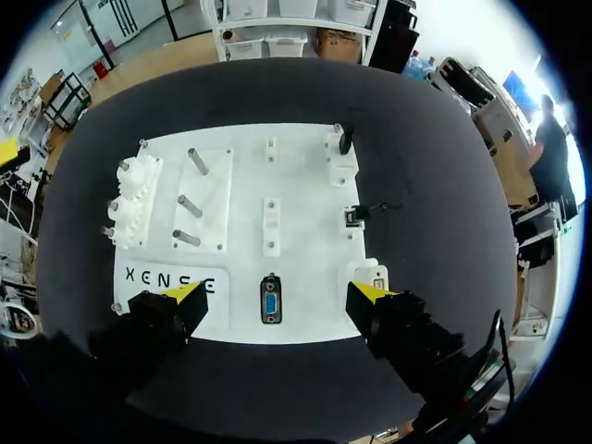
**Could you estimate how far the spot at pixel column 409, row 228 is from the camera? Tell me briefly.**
Roughly 8.0 inches from the viewpoint.

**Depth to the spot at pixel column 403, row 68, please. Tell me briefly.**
About 40.3 inches.

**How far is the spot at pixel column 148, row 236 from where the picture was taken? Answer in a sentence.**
It's roughly 7.3 inches from the lens.

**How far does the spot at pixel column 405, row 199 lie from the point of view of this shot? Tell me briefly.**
Estimated at 8.5 inches.

